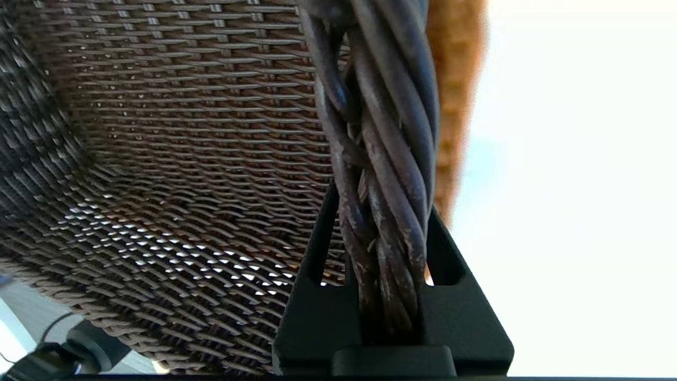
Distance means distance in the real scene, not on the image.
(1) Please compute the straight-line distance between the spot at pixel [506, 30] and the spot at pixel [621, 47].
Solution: Approximately 0.08 m
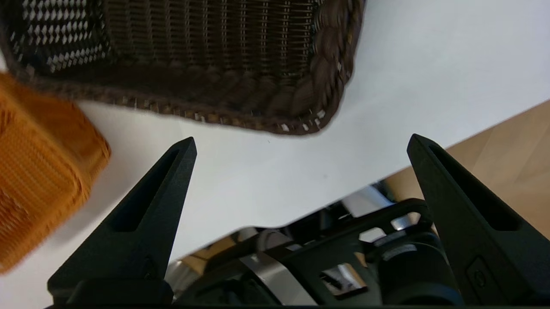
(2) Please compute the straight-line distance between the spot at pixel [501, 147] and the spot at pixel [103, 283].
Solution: Approximately 1.28 m
